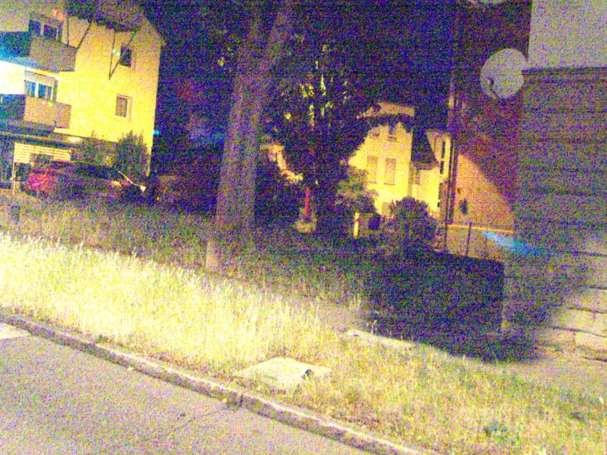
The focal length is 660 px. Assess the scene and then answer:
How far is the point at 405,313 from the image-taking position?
8360mm

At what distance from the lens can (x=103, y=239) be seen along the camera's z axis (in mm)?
11106

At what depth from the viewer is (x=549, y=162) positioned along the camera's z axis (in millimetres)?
7227

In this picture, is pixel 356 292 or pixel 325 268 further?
pixel 325 268

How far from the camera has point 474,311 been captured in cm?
905

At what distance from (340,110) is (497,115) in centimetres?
531

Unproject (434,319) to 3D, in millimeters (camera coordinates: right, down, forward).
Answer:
(1598, 1066, 8193)

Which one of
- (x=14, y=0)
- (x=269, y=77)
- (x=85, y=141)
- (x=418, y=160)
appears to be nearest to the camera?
(x=269, y=77)

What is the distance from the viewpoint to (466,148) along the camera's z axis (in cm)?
2207

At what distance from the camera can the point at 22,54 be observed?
2856 cm

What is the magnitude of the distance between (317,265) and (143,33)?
96.0 feet

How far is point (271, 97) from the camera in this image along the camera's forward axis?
12.1 m

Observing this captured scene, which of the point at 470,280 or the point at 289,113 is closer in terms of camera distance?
the point at 470,280

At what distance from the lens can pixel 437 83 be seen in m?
49.6

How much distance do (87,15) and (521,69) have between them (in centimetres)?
2792

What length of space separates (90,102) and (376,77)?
18663mm

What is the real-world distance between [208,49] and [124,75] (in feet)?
48.7

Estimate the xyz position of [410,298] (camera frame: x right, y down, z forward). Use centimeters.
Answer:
(144, 93, 913)

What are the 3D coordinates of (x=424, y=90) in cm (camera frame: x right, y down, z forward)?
(883, -972, 4826)

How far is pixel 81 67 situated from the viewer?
32778mm

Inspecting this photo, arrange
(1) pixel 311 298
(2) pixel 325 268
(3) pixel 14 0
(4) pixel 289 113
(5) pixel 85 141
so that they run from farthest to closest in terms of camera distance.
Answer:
(5) pixel 85 141, (3) pixel 14 0, (4) pixel 289 113, (2) pixel 325 268, (1) pixel 311 298

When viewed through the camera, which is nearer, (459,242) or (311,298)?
(311,298)

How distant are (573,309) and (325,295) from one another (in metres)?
3.15
